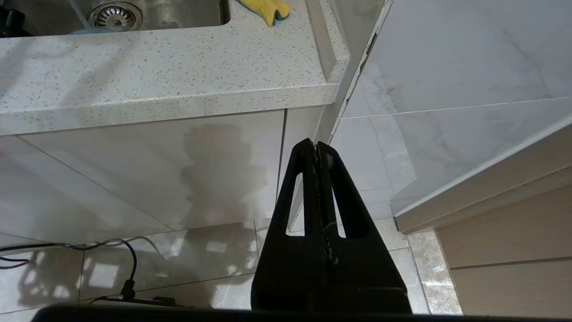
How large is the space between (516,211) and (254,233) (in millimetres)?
755

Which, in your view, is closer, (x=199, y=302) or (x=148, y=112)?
(x=148, y=112)

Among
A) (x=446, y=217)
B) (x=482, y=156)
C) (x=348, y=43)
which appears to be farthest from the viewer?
(x=446, y=217)

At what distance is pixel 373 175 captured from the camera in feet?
1.94

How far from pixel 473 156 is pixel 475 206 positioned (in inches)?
8.24

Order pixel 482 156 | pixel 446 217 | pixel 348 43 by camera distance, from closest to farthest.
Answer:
pixel 348 43
pixel 482 156
pixel 446 217

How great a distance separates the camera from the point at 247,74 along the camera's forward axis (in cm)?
30.6

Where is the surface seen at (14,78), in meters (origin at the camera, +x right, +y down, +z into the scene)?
(-0.271, -0.084, 0.286)

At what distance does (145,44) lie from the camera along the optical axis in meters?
0.31

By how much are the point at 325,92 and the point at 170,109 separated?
16.6cm

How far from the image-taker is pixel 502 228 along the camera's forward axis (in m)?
0.77

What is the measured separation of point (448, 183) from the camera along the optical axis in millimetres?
710

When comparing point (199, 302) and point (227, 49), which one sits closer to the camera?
point (227, 49)

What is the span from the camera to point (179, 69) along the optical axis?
30.3 cm

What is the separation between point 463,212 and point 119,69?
0.79 m

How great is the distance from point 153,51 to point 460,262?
42.12 inches

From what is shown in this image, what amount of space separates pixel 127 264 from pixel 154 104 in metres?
0.86

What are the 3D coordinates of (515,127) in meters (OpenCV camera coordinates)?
(0.354, -0.054, 0.445)

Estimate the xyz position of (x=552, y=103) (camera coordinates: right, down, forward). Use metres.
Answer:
(0.351, -0.079, 0.380)

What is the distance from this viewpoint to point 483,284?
2.881ft

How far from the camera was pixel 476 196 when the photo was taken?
0.64 metres

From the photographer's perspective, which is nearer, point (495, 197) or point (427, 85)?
point (427, 85)

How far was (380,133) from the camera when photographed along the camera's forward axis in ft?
1.33
